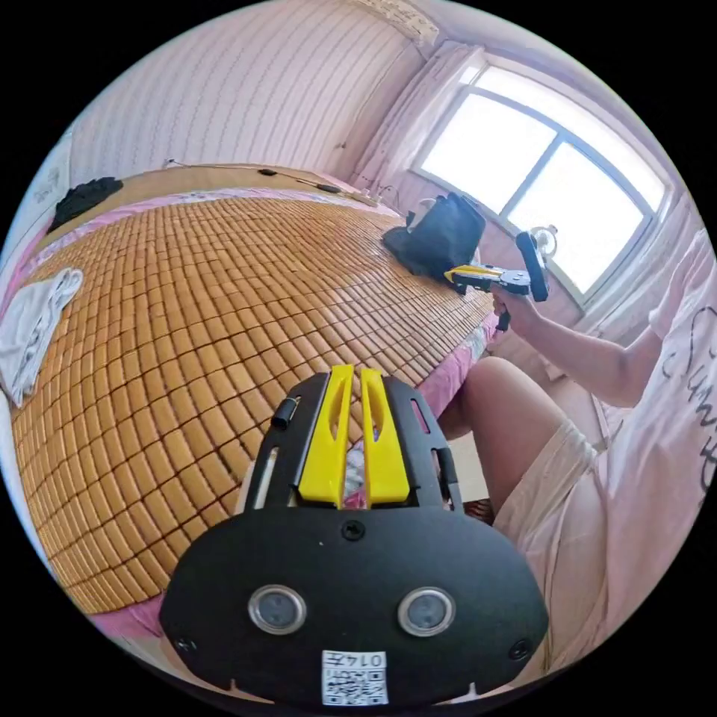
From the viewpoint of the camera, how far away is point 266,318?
0.30 metres

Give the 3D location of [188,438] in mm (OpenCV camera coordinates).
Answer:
(-183, 76, 170)

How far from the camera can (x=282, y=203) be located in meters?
0.65

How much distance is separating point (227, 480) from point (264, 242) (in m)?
0.51

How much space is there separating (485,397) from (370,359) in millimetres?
281

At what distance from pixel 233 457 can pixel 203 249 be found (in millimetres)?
429

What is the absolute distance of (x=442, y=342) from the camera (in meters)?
0.49

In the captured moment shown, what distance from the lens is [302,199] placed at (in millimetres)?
770

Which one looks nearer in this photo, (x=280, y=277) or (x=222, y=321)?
(x=222, y=321)

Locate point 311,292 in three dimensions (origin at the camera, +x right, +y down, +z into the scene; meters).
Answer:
(-0.097, -0.144, 0.388)

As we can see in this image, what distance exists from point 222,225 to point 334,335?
0.46 metres

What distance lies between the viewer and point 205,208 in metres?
0.44

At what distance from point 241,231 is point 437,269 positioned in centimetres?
65.5

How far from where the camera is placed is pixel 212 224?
0.40 m

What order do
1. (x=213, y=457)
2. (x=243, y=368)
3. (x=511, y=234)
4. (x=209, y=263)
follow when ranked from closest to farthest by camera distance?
(x=213, y=457) < (x=243, y=368) < (x=209, y=263) < (x=511, y=234)

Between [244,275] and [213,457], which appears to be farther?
[244,275]

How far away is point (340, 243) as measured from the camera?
0.59 metres

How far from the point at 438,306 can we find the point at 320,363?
17.97 inches

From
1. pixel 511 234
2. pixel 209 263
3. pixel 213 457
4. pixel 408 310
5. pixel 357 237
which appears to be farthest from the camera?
pixel 511 234

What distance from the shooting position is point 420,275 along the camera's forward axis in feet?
2.29

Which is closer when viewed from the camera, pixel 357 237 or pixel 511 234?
pixel 357 237

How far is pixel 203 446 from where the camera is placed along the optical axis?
0.17 m

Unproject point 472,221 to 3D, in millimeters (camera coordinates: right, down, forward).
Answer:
(425, -555, 625)
